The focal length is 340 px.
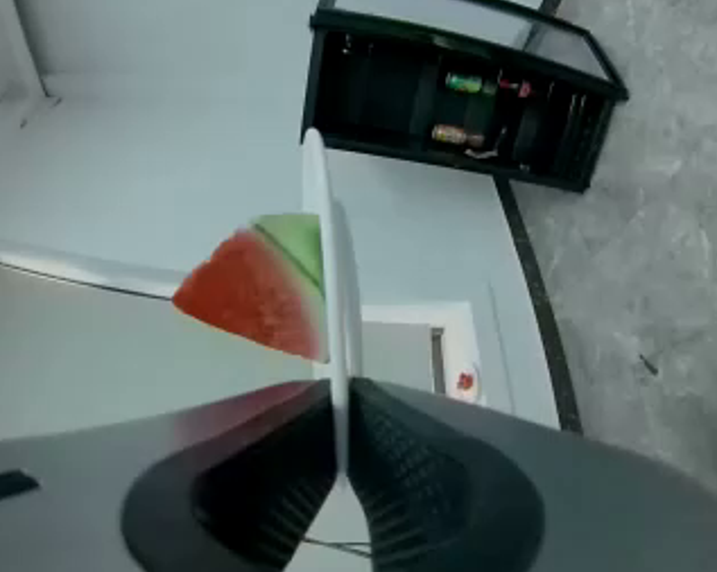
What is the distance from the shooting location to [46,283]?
3.714 ft

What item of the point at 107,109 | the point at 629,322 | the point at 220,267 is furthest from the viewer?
the point at 107,109

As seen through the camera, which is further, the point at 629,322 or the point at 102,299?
the point at 102,299

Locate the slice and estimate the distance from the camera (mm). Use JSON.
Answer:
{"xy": [254, 288], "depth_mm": 110}

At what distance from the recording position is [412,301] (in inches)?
49.18

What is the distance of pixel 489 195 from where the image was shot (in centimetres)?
159.4

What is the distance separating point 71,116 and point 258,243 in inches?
91.74

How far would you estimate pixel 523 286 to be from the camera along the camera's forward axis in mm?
1351

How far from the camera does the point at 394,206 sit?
4.795ft

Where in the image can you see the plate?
(335,297)

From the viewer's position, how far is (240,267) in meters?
0.109

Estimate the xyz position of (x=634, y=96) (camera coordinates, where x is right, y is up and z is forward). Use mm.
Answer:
(936, 591, 842)

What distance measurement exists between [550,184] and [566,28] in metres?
0.641

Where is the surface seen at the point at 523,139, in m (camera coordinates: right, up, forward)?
(0.619, 0.526, 1.113)

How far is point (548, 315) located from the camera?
1299mm

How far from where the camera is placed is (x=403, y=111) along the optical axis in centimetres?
110.4

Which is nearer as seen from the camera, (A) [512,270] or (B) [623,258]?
(B) [623,258]

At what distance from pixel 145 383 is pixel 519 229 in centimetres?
165.2

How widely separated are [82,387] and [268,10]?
1.701 m
